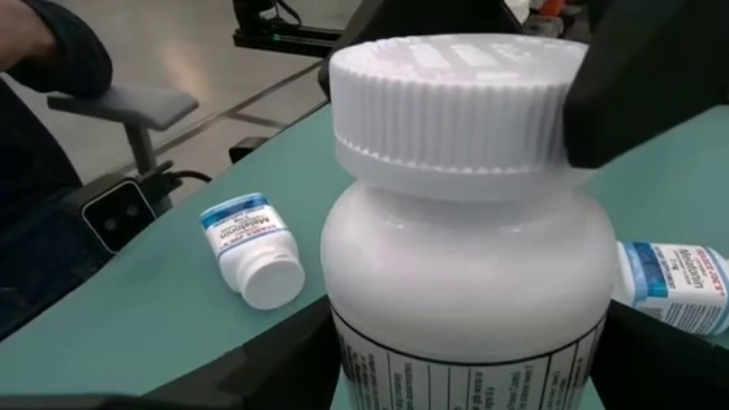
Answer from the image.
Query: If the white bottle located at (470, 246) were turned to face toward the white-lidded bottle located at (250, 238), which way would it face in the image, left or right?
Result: Left
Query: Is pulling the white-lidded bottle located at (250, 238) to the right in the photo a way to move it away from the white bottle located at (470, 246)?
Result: No
